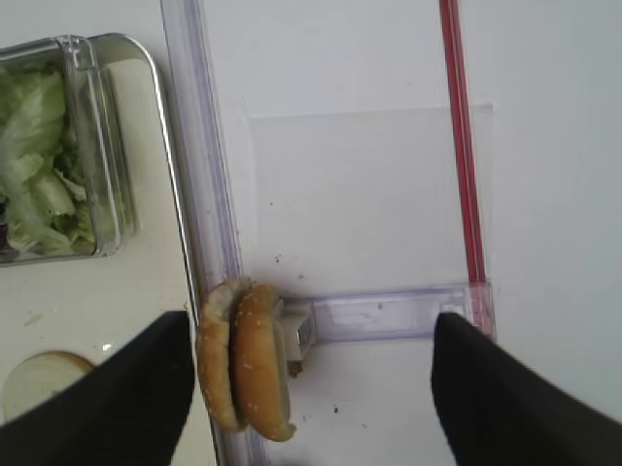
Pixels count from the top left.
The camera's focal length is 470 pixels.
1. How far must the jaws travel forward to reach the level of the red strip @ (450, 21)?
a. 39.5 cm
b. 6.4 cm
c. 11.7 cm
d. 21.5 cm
d
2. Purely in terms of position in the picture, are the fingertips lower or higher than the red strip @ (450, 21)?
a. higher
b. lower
b
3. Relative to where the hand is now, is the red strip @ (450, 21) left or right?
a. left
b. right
b
